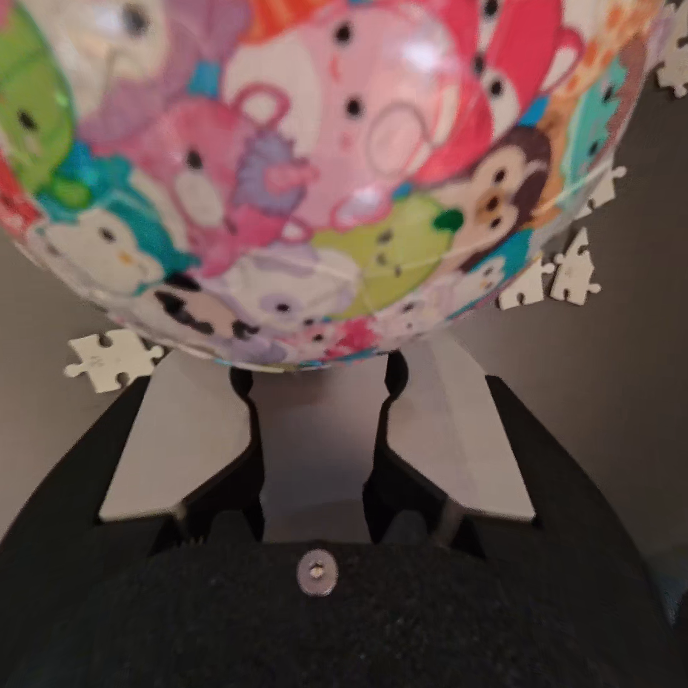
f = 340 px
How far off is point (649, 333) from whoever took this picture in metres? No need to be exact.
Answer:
roughly 0.23 metres
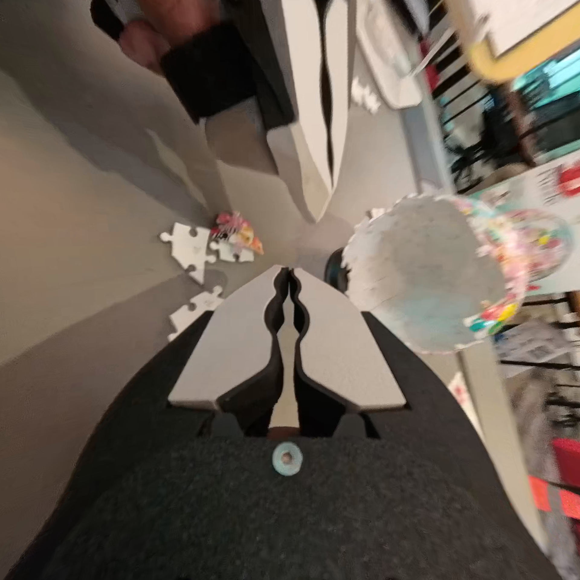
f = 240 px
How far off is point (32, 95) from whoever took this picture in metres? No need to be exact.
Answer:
roughly 0.13 metres
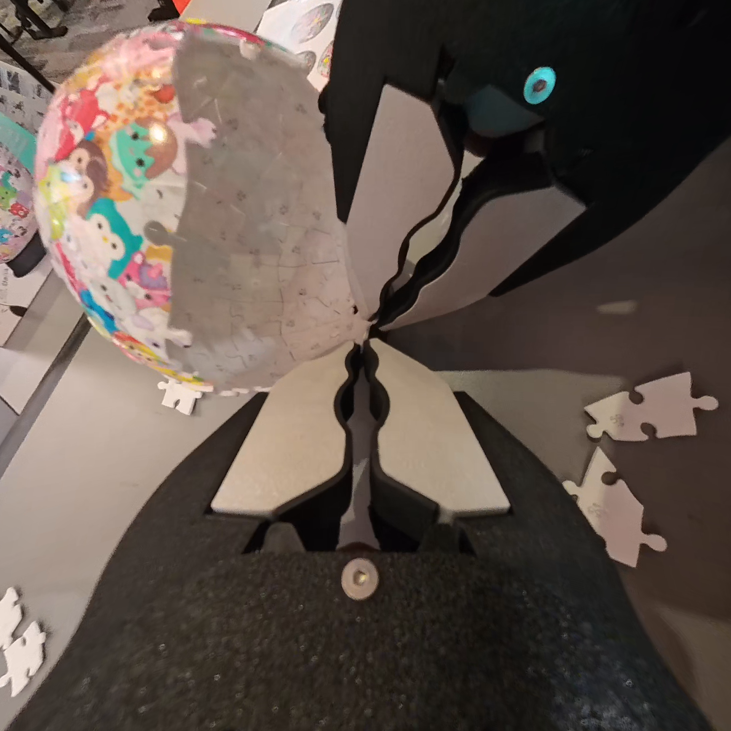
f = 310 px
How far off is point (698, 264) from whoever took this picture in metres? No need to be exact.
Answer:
roughly 0.14 metres
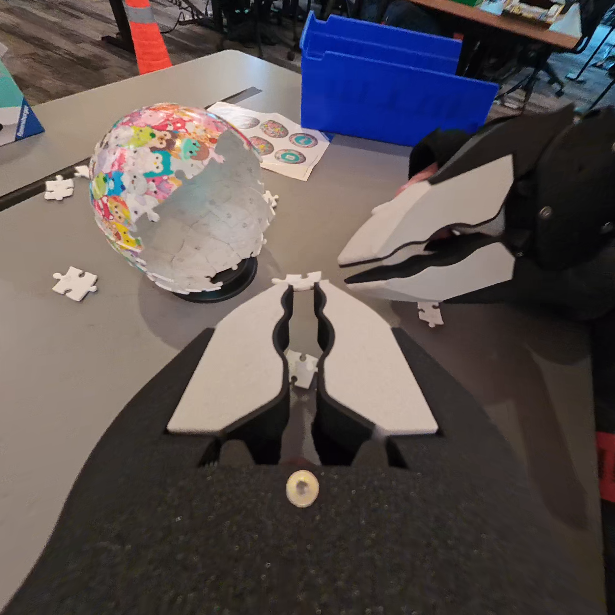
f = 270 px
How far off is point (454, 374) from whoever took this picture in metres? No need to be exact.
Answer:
roughly 0.24 metres
